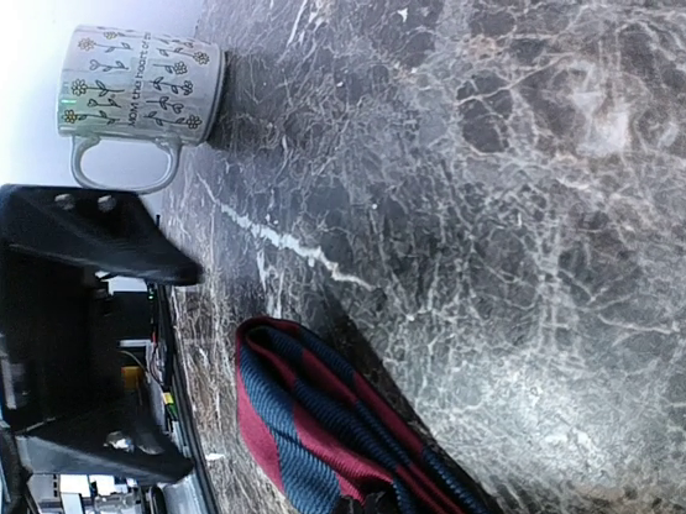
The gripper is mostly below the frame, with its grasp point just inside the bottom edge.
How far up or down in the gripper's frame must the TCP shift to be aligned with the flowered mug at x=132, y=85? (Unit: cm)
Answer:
Up: 11.6 centimeters.
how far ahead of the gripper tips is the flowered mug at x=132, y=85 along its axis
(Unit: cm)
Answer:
Approximately 20.8 centimeters.
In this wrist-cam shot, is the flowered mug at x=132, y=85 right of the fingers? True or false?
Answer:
false
